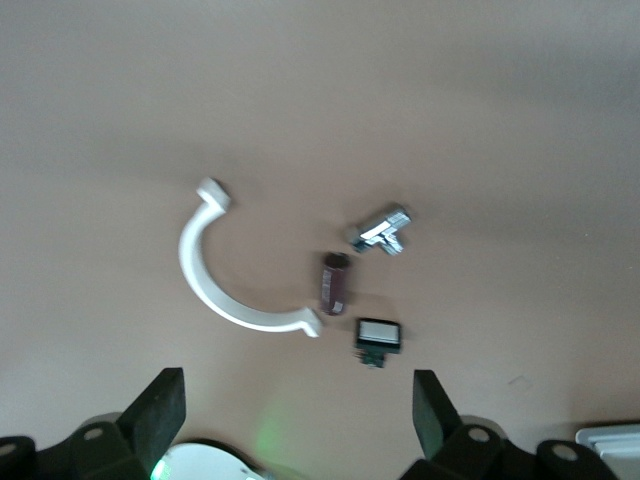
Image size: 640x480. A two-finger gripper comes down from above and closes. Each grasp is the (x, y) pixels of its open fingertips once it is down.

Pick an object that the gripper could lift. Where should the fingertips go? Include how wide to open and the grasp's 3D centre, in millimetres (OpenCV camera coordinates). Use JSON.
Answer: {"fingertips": [[341, 334], [416, 325]], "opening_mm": 85, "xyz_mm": [61, 95, 431]}

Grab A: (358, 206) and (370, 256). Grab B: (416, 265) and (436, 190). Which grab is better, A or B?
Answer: A

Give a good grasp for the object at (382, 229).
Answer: [[370, 206], [395, 256]]

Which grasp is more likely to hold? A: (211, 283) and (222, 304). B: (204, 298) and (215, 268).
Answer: B

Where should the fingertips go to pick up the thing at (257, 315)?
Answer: [[197, 300], [237, 287]]

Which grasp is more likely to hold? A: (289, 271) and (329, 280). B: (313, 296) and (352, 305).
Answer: B

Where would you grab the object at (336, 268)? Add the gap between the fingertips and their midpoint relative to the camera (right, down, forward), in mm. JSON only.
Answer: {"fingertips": [[313, 277], [357, 283]], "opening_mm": 46, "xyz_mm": [13, 38, 407]}

